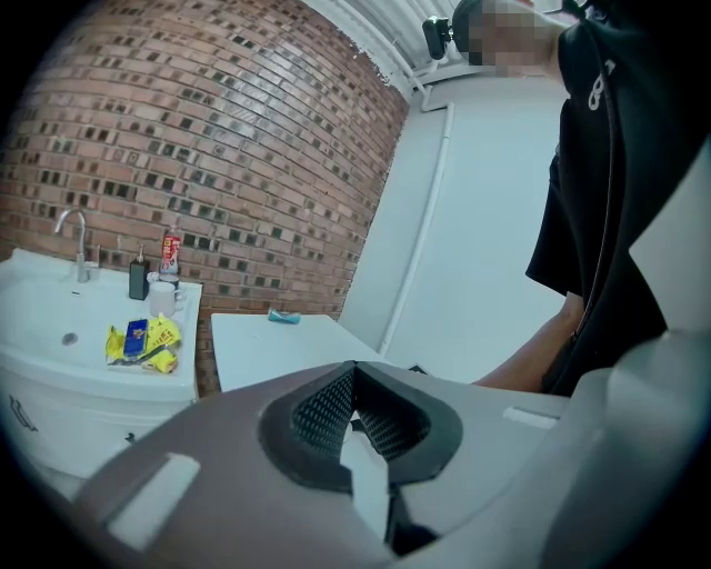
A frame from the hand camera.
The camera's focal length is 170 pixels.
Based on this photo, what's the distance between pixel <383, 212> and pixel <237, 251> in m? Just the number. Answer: 0.874
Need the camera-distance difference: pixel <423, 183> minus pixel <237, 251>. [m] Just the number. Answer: 0.255
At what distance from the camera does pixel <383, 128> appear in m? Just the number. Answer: 0.901
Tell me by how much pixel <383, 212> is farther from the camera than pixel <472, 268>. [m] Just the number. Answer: 0.379
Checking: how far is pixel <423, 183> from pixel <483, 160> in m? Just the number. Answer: 0.364
